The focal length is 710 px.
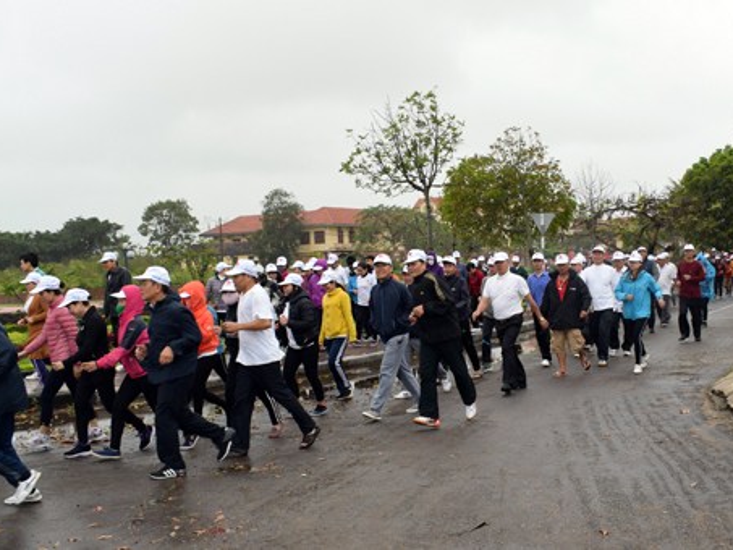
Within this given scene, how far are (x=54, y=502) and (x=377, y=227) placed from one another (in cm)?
5510

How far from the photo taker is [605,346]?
1107 cm

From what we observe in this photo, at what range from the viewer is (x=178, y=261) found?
21.8 m

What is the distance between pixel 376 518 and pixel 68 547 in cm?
198

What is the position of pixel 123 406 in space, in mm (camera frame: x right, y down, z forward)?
(-2341, 1275, 7010)

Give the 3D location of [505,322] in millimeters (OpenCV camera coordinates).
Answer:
(1868, 639, 9479)

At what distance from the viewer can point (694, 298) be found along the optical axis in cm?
1311

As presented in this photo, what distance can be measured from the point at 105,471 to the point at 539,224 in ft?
41.5

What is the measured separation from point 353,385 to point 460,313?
193 centimetres

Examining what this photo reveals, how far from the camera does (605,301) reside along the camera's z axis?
11.0 m

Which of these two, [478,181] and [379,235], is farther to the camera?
[379,235]

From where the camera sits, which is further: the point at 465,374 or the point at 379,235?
the point at 379,235

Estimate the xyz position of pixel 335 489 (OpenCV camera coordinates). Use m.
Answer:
(-0.24, 1.67, 5.58)

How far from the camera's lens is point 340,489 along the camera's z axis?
557 cm

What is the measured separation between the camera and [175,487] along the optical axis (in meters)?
5.91

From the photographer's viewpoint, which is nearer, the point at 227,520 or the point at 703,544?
the point at 703,544

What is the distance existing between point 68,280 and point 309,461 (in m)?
32.5

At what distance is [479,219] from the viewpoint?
93.4 feet

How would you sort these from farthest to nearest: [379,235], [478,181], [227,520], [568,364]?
[379,235] > [478,181] > [568,364] > [227,520]

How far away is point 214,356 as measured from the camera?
26.2 feet

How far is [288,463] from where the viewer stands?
21.4ft

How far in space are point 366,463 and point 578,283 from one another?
5215 mm

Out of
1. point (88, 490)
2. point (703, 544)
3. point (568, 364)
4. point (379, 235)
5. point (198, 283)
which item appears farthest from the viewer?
point (379, 235)
